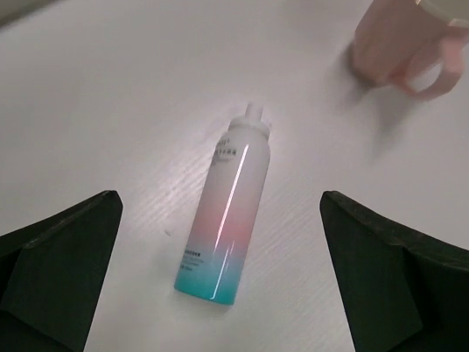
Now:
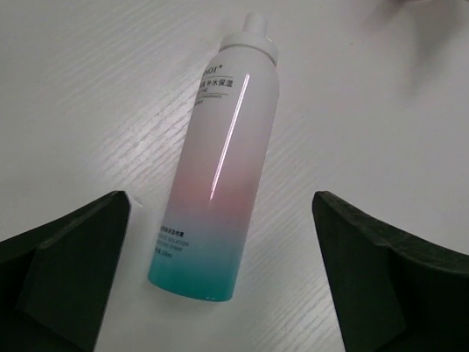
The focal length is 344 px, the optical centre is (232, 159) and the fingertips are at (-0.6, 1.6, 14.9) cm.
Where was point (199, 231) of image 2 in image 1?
[211, 253]
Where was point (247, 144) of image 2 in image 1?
[246, 195]
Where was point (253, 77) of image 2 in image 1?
[250, 148]
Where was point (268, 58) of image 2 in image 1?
[262, 134]
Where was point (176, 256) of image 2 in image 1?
[194, 269]
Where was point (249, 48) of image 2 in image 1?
[249, 128]
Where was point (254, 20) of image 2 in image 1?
[253, 108]
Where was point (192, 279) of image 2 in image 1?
[206, 285]
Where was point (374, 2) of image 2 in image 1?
[345, 89]
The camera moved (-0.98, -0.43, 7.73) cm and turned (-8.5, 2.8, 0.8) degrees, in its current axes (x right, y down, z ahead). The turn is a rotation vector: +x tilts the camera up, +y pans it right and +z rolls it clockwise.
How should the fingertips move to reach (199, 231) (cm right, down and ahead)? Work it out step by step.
Match in image 1: (211, 253)
Lens distortion: small
With the camera's turn undone = (211, 253) rotated by (8.5, -2.8, -0.8) degrees = (196, 201)
Shift in y = 201 − 231 = -30 px
Pixels from centre = 201 − 159 = 42 px
Depth = (focal length × move down − pixels from centre × move ahead) / shift = (344 × (-0.43) − 42 × 7.73) / (-30) = (-147.92 − 324.66) / (-30) = -472.58 / (-30) = 15.8 cm
Right of the camera = (x − centre x) × depth / focal length = (199 − 232) × 15.8 / 344 = -1.5 cm
Down from the camera = (y − centre y) × depth / focal length = (231 − 159) × 15.8 / 344 = 3.3 cm
Offset = (right, down, depth) − fingertips = (-1.5, 3.3, 15.8) − (-0.6, 1.6, 14.9) = (-0.9, 1.7, 0.9) cm
Between the fingers? maybe
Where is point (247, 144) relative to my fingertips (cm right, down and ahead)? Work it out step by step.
Match in image 1: (246, 195)
Lens distortion: small
With the camera's turn undone = (246, 195) rotated by (8.5, -2.8, -0.8) degrees = (229, 144)
Shift in x = 229 − 247 = -18 px
Pixels from centre = 229 − 232 = -3 px
Depth = (focal length × move right − pixels from centre × move ahead) / shift = (344 × (-0.98) − (-3) × 7.73) / (-18) = (-337.12 − (-23.19)) / (-18) = -313.93 / (-18) = 17.4 cm
Right of the camera = (x − centre x) × depth / focal length = (247 − 232) × 17.4 / 344 = 0.8 cm
Down from the camera = (y − centre y) × depth / focal length = (144 − 159) × 17.4 / 344 = -0.8 cm
Offset = (right, down, depth) − fingertips = (0.8, -0.8, 17.4) − (-0.6, 1.6, 14.9) = (1.4, -2.4, 2.5) cm
Between the fingers? no
